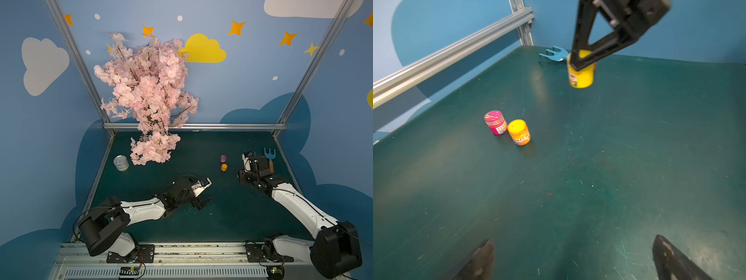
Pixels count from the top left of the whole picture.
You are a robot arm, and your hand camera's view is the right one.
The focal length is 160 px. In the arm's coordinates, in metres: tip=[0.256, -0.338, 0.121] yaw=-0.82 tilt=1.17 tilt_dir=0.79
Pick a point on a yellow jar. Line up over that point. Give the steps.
Yellow jar: at (580, 78)
Spot straight below the gripper: (581, 266)
Gap right in the picture: about 0.012 m
Gap up in the picture: about 0.176 m
Picture right, in the arm's axes = (cos(yaw), sin(yaw)) = (cos(-0.82), sin(-0.82)) = (0.682, -0.731)
Picture up, in the arm's axes = (-sin(yaw), cos(yaw)) = (0.731, 0.682)
Move = gap right * picture right + gap up * picture up = 0.012 * (0.682, -0.731) + 0.176 * (0.731, 0.682) = (0.137, 0.111) m
New position = tip + move = (0.256, -0.338) + (0.137, 0.111) = (0.393, -0.227) m
Distance to move = sqrt(0.137^2 + 0.111^2) = 0.176 m
Lined up before moving (within 0.02 m)? 0.176 >= 0.02, so no
